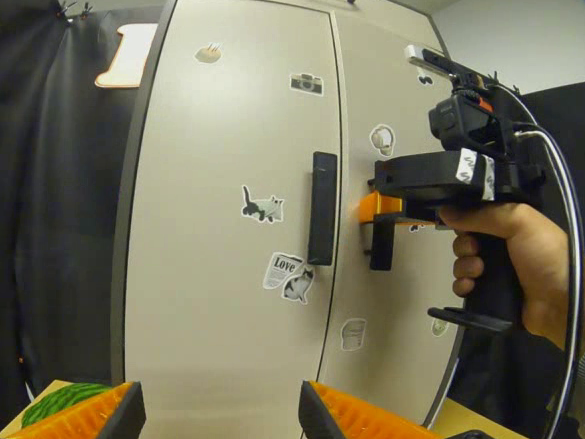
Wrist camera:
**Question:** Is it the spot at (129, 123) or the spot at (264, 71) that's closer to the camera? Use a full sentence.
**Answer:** Of the spot at (129, 123) and the spot at (264, 71), the lower depth value goes to the spot at (264, 71).

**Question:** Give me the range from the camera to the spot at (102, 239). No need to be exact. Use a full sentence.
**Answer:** The camera sees the spot at (102, 239) at a depth of 686 millimetres.

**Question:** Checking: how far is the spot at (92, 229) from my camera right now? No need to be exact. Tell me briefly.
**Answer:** The scene depth at the spot at (92, 229) is 678 millimetres.

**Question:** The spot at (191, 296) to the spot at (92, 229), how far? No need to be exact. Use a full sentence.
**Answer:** The direct distance between the spot at (191, 296) and the spot at (92, 229) works out to 515 millimetres.

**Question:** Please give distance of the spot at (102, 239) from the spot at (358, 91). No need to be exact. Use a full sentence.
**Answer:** The segment joining the spot at (102, 239) and the spot at (358, 91) has a length of 676 millimetres.

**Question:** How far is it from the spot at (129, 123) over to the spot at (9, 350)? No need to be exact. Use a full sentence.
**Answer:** A string stretched from the spot at (129, 123) to the spot at (9, 350) would measure 762 millimetres.

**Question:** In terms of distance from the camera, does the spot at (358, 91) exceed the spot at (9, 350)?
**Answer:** No

